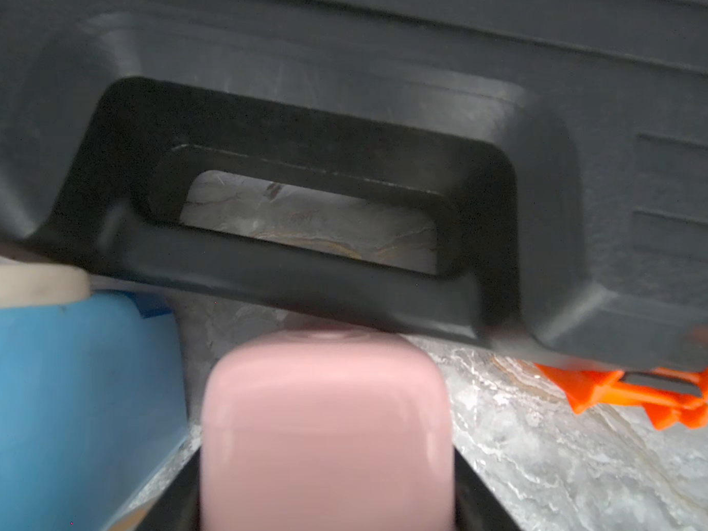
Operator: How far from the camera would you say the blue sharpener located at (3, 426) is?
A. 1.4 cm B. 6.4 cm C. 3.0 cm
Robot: B.
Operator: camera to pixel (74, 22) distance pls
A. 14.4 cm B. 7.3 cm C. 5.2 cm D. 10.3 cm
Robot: B.
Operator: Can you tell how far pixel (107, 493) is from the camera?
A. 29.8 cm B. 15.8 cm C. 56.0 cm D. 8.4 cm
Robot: D.
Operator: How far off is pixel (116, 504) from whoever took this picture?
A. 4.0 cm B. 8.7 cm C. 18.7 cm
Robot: B.
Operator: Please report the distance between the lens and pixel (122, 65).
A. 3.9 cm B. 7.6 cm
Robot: B.
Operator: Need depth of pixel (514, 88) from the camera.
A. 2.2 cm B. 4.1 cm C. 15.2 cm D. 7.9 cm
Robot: D.
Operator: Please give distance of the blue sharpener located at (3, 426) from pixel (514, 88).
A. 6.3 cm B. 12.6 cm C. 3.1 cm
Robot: B.
